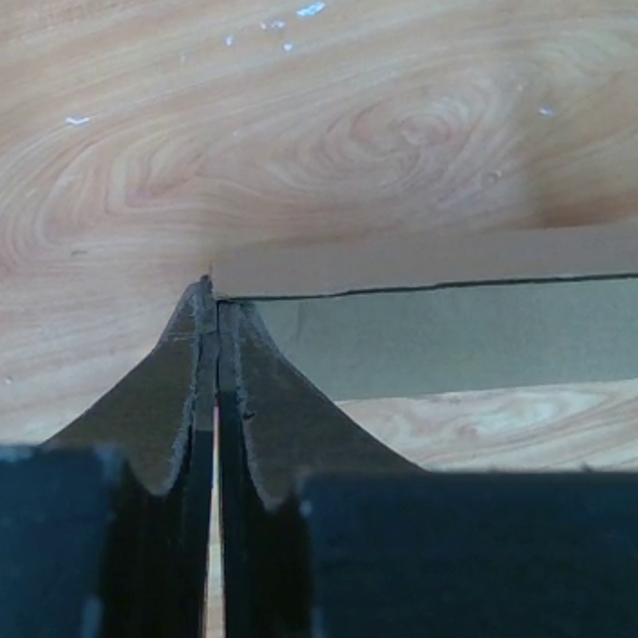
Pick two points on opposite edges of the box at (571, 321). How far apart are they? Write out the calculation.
Physical size: about 2.9 cm
Endpoints: (565, 229), (576, 380)
Size in pixels = sqrt((576 - 565)^2 + (380 - 229)^2) = 151 px
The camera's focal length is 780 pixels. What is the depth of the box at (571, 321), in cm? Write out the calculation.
Depth = focal length * physical size / size in pixels = 780 * 2.9 / 151 = 15.0 cm
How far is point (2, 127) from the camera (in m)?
0.239
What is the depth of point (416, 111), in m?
0.239
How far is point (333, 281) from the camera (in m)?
0.136
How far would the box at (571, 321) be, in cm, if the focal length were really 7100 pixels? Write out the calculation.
Depth = focal length * physical size / size in pixels = 7100 * 2.9 / 151 = 136.4 cm
